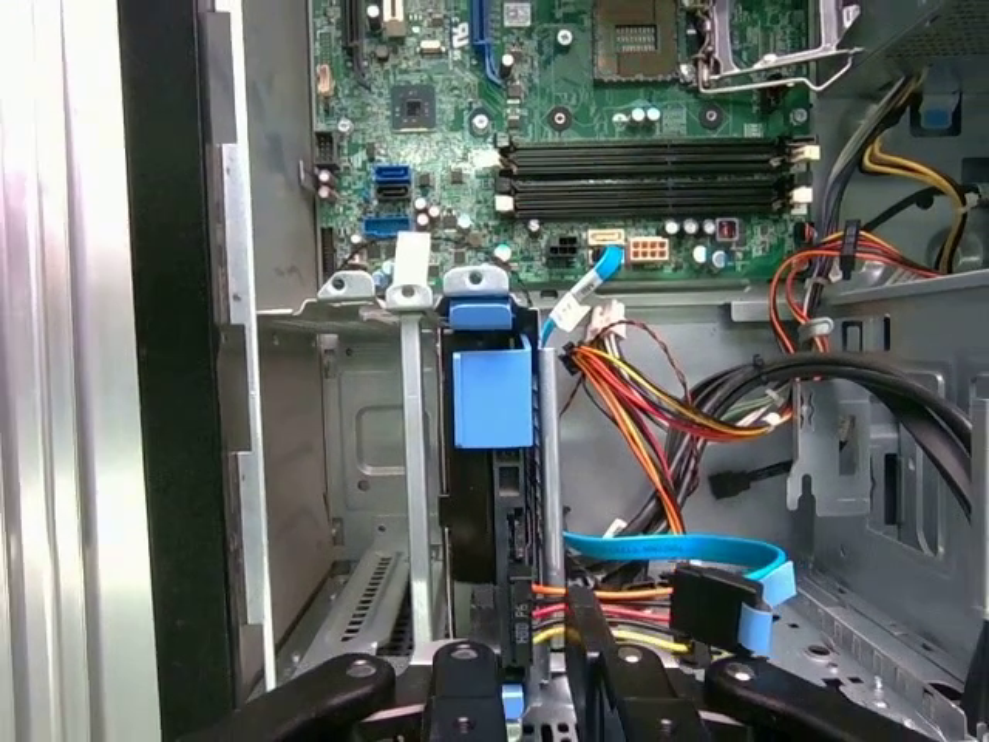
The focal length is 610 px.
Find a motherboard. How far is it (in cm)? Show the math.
Location: (536, 132)
Endpoints: (317, 144), (799, 144)
Apparent span = 799 - 317 = 482 px
Actual span ~ 23.2 cm
Distance from the camera = focal length * actual span / apparent span = 610 * 23.2 / 482 = 29.4 cm
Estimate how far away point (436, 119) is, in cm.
30.0
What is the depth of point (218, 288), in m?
0.150
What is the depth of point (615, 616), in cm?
16.9
